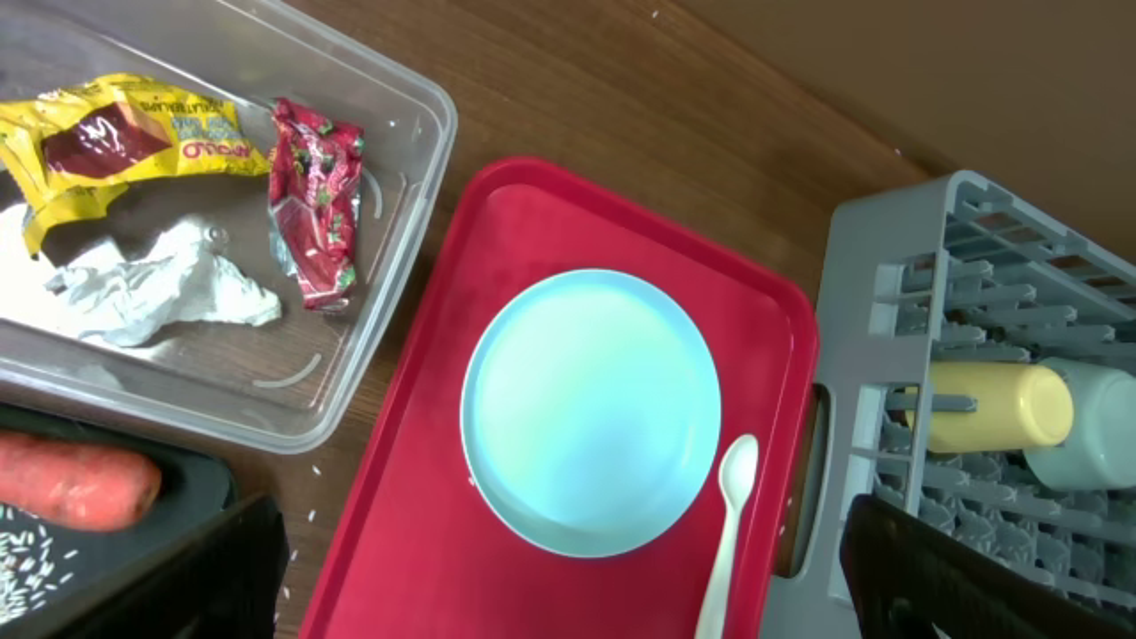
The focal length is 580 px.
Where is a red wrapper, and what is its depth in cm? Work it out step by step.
Pixel: (318, 203)
Edges: (309, 307), (319, 114)
Size in the image = √((319 - 309)² + (307 - 114)²) = 193 px
Physical size ≈ 10.9 cm
Distance = focal length × physical size / size in the image = 580 × 10.9 / 193 = 32.8 cm
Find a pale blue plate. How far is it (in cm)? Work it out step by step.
Pixel: (591, 409)
Edges: (590, 270), (590, 558)
Size in the image = 558 - 270 = 288 px
Physical size ≈ 18.7 cm
Distance = focal length × physical size / size in the image = 580 × 18.7 / 288 = 37.7 cm
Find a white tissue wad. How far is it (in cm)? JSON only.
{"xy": [160, 291], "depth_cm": 29.6}
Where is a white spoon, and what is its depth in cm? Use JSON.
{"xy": [728, 522], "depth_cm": 41.7}
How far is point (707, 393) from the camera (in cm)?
41.4
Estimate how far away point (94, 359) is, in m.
0.295
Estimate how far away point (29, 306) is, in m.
0.287
